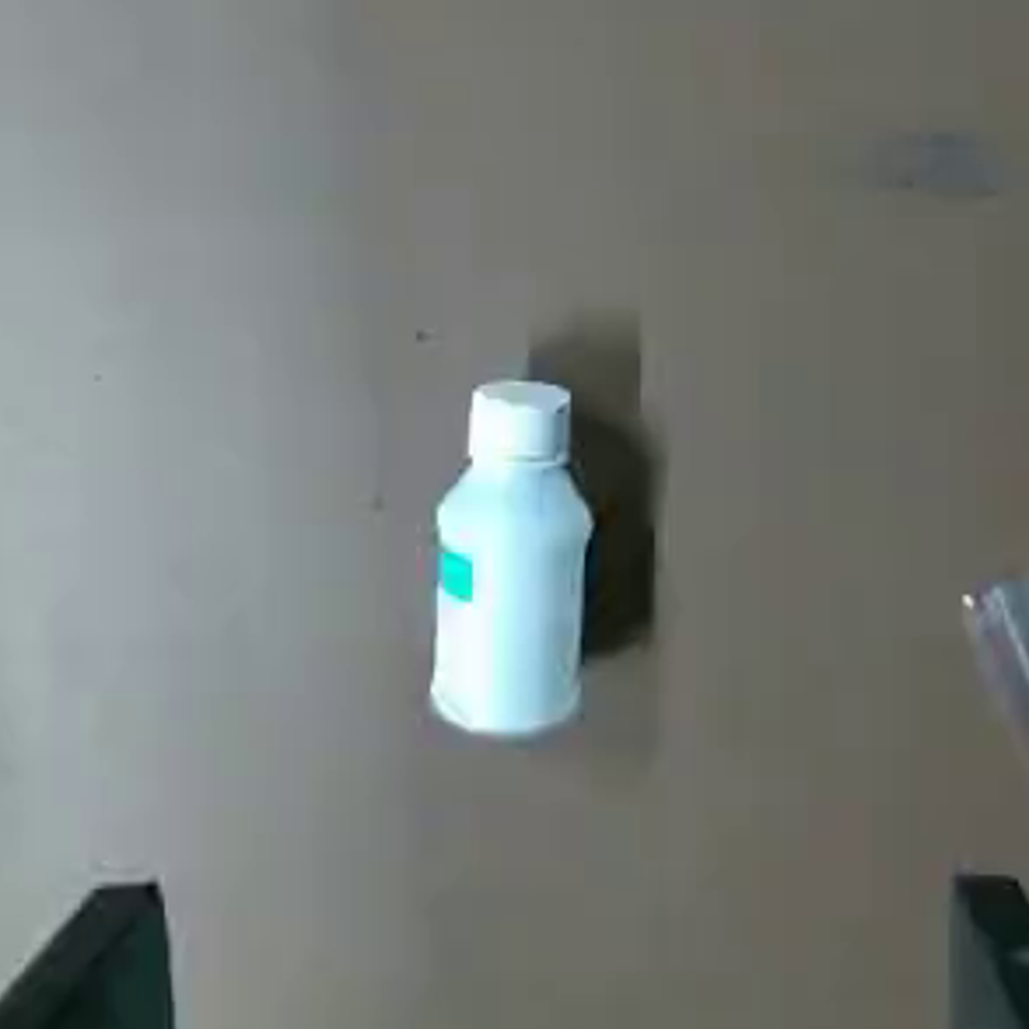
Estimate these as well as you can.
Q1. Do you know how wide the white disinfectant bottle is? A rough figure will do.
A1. 4cm

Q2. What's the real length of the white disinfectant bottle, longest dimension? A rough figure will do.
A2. 10cm

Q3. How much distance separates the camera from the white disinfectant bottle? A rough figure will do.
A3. 37cm

